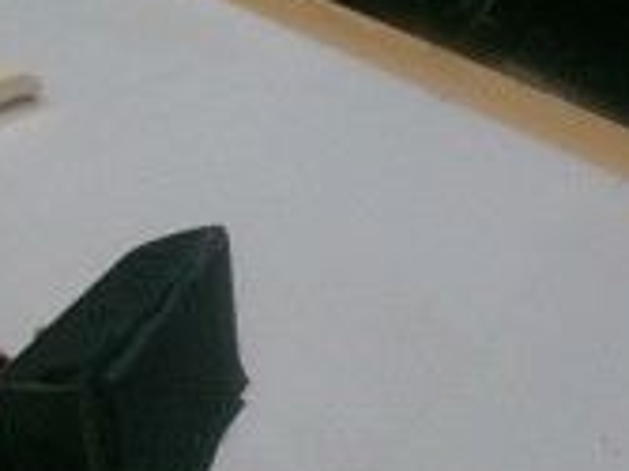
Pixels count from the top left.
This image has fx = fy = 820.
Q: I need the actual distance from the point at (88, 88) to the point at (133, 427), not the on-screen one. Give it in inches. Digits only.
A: 16.0
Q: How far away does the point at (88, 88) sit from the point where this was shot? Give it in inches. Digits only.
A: 17.9
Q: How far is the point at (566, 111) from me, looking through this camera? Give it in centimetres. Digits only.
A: 52.9
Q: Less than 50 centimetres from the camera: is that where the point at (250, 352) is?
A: yes
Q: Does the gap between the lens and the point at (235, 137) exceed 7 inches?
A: yes
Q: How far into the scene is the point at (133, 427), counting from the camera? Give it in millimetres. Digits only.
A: 74
